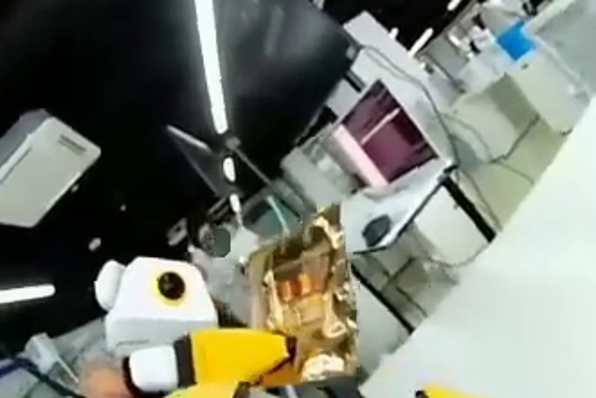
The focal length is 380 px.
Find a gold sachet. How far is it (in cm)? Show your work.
Position in the image: (305, 283)
Edge pixels: (289, 231), (315, 378)
Size in pixels = sqrt((315 - 289)^2 + (378 - 231)^2) = 149 px
True size ≈ 6.1 cm
Distance = focal length * true size / size in pixels = 380 * 6.1 / 149 = 15.6 cm
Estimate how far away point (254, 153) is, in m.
1.712
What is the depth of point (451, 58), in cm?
513.4
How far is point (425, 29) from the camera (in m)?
5.201
